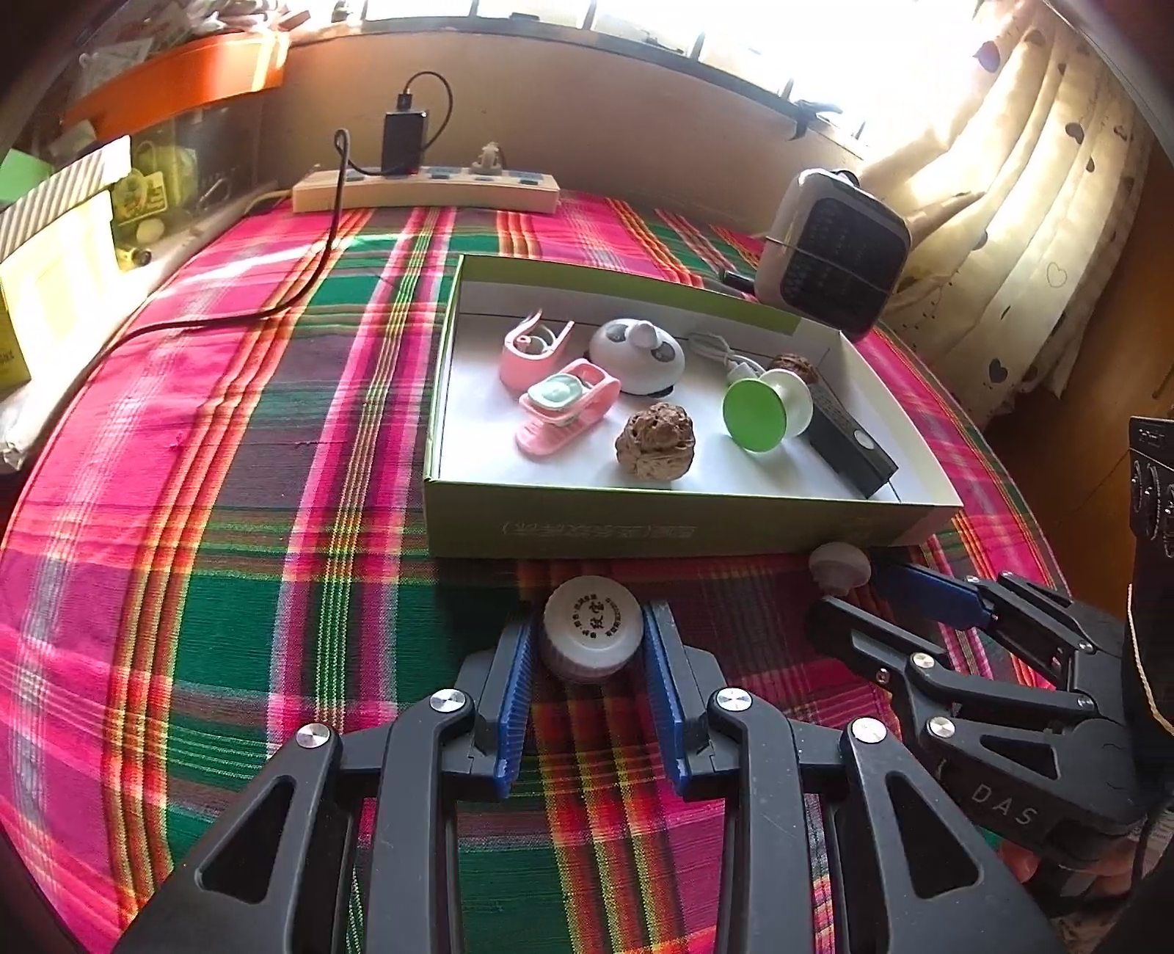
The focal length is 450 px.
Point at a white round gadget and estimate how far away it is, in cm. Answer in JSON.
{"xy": [593, 624], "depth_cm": 11.3}
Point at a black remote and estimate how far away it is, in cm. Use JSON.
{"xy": [833, 432], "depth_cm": 19.9}
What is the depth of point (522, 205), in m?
0.346
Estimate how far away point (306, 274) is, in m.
0.216
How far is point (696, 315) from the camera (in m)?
0.235
